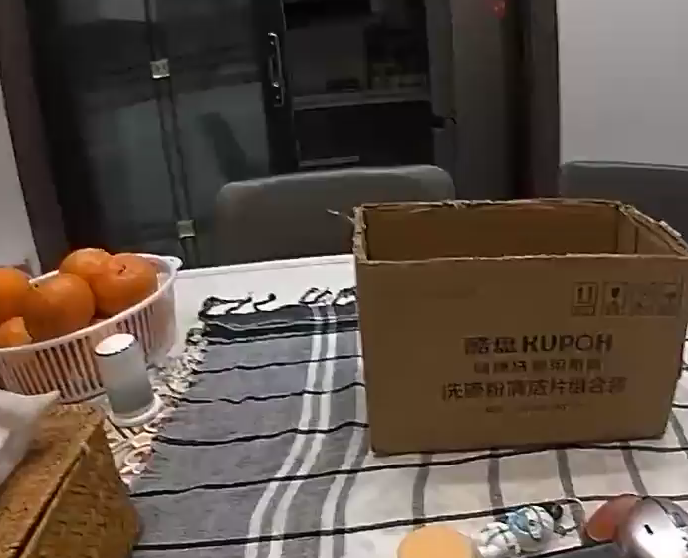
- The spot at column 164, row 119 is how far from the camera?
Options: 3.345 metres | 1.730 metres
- 1.730 metres
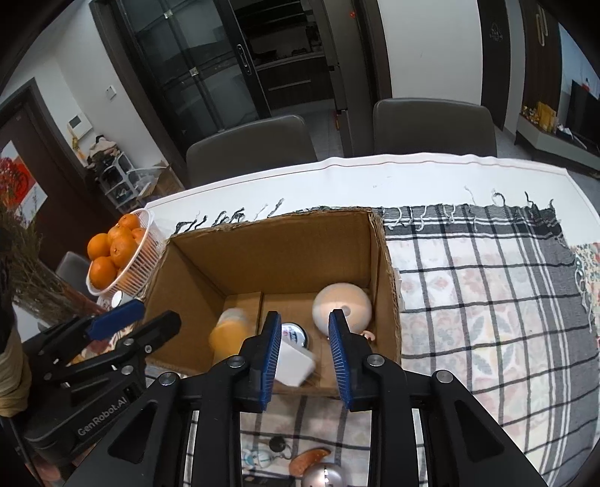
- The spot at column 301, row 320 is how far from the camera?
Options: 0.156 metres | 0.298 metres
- 0.298 metres
